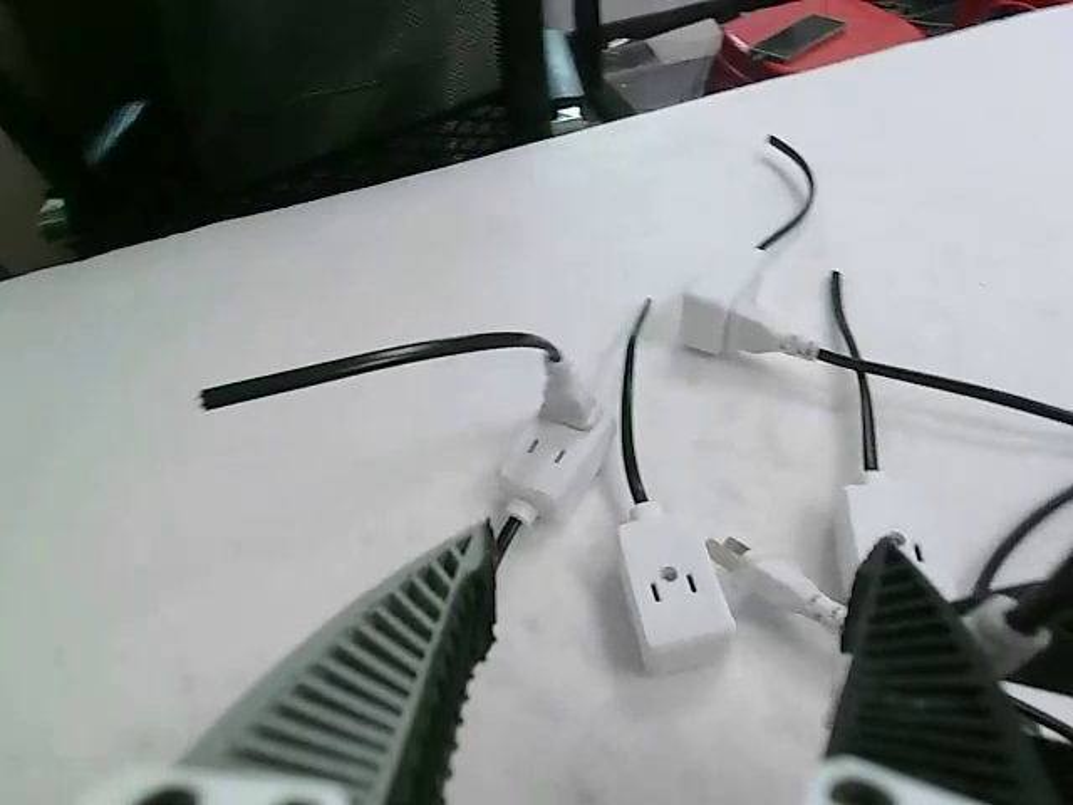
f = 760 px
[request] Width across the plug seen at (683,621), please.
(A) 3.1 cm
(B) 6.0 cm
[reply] A
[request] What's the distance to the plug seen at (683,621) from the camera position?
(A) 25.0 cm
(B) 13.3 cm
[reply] A
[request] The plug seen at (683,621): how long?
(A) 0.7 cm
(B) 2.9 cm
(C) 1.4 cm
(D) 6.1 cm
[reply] D
